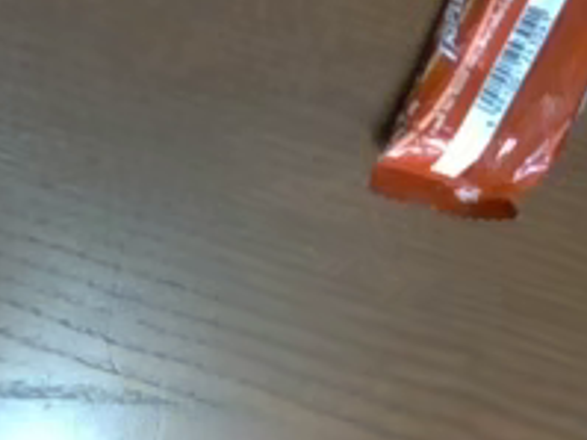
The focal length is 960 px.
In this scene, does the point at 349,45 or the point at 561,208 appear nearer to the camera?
the point at 349,45

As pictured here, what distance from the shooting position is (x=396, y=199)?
301 millimetres

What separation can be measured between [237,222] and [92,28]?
7.3 cm

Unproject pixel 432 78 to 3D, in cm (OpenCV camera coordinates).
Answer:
(3.9, -4.0, 28.7)

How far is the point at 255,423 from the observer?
325 mm

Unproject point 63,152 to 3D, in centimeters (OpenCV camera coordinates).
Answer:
(-6.9, -2.0, 28.8)

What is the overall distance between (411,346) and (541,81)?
9.7 cm

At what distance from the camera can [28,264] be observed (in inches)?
11.65

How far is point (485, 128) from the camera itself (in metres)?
0.28

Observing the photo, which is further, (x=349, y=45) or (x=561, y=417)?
(x=561, y=417)

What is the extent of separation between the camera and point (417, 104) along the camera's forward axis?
11.29 inches

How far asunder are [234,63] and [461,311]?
11.3 cm

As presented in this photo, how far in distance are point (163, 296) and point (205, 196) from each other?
0.04 metres

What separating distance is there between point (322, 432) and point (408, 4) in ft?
0.47

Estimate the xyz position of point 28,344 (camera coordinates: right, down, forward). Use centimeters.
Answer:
(-8.6, 4.0, 30.3)

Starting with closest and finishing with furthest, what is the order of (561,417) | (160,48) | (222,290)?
(160,48) → (222,290) → (561,417)

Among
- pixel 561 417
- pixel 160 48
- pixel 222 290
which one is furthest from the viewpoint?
pixel 561 417

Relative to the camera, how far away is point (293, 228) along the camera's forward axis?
0.31m

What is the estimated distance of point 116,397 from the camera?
12.34 inches

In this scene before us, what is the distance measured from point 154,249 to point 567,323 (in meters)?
0.14

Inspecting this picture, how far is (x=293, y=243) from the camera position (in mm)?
309

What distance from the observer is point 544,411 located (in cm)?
34.3
